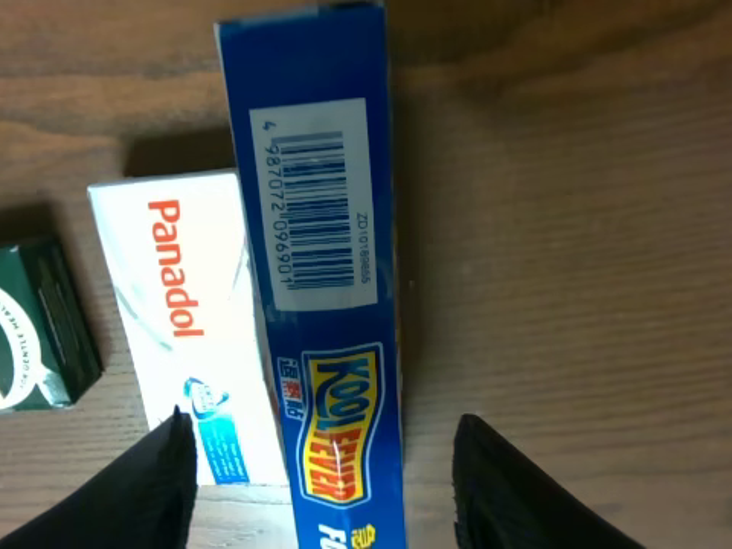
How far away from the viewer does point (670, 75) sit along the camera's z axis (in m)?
0.177

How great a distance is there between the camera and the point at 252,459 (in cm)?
18.3

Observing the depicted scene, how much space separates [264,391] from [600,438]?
0.148m

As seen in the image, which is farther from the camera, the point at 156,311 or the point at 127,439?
the point at 127,439

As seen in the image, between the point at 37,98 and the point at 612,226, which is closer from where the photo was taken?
the point at 37,98

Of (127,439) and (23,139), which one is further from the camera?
(127,439)

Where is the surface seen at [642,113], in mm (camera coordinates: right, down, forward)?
(96, -56, 181)

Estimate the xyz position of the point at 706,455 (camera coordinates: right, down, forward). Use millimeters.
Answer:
(147, 79, 227)

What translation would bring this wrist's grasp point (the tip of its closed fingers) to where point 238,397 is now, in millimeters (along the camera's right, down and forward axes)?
(-37, 9, 78)

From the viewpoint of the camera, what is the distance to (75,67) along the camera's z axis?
164 millimetres

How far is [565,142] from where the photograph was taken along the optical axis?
182mm

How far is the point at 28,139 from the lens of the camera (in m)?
0.170

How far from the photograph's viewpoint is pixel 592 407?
21.7 cm

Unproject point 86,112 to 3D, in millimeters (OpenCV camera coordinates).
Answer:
(-100, -58, 168)

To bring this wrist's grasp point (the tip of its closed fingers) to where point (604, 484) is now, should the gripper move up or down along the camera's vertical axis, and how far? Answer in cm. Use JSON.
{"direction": "down", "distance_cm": 5.9}

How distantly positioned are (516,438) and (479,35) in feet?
0.530

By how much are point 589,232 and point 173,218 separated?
0.494ft

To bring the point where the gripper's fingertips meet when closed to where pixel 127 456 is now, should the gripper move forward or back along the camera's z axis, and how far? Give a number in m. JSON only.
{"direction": "back", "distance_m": 0.023}

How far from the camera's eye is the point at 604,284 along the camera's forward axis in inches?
7.85

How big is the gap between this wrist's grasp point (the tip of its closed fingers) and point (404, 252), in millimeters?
108

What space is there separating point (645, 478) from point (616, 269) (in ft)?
0.332

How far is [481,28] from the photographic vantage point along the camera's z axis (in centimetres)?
16.9

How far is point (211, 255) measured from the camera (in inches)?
6.20

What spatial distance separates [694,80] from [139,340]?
8.34 inches

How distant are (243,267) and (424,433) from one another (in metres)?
0.112
